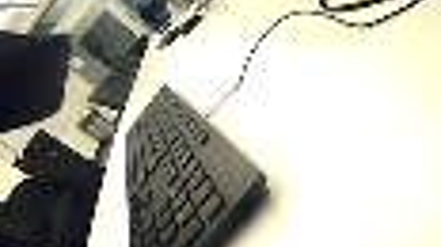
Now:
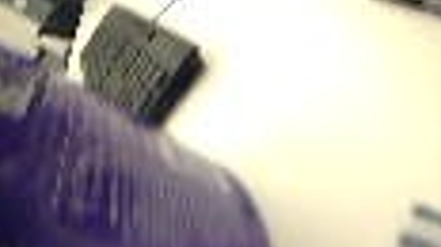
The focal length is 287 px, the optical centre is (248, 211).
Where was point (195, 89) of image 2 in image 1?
[258, 225]
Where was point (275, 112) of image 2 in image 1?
out of view
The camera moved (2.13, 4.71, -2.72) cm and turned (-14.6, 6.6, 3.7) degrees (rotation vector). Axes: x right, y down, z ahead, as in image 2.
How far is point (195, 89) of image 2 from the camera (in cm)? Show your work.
Same point in image 1: (258, 225)
Lens distortion: too large to triangulate
Depth by eye ≈ 16.8 cm
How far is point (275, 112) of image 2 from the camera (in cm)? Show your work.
Same point in image 1: out of view, so can't triangulate
Depth by eye ≈ 12.7 cm
